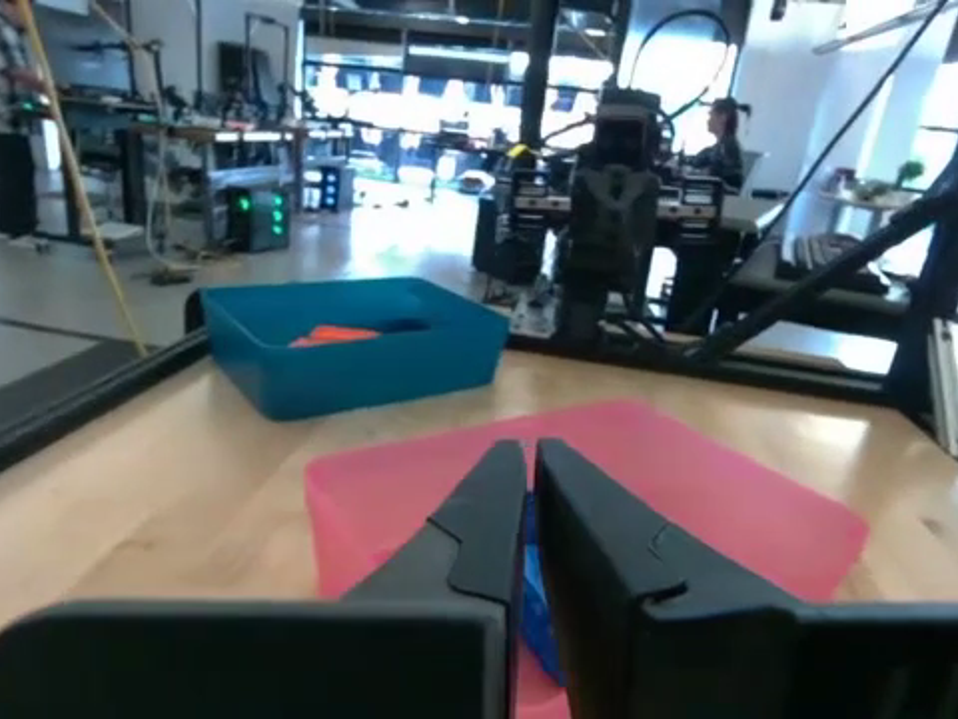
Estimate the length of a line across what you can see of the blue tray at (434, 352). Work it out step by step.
Physical span ≈ 27.0 cm
Edge pixels: (213, 356), (504, 340)
Apparent span = √((504 − 213)² + (356 − 340)²) = 291 px
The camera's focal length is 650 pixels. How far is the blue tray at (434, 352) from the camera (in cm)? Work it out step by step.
Distance from the camera = focal length × physical span ÷ apparent span = 650 × 27.0 ÷ 291 = 60.3 cm
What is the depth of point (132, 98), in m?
4.073
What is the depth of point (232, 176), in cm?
464.2
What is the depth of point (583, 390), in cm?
66.2
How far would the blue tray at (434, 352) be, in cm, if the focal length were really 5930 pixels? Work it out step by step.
Distance from the camera = focal length × physical span ÷ apparent span = 5930 × 27.0 ÷ 291 = 550.2 cm
